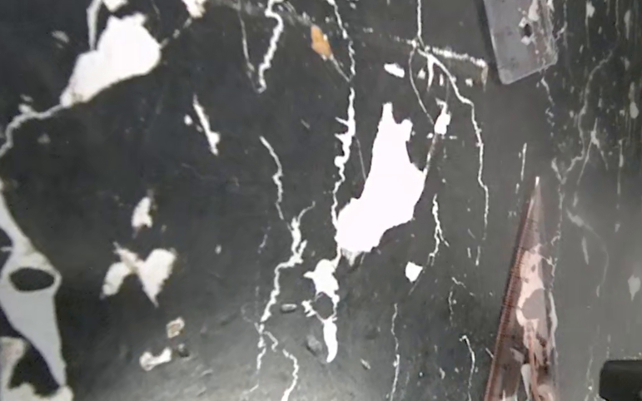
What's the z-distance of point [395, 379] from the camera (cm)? 16.4 centimeters.
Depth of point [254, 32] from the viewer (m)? 0.140 meters.
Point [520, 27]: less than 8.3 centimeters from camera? No.
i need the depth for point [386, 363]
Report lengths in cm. 16.2 centimeters.
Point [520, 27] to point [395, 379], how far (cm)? 11.7 centimeters.
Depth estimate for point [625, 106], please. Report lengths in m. 0.222 meters.
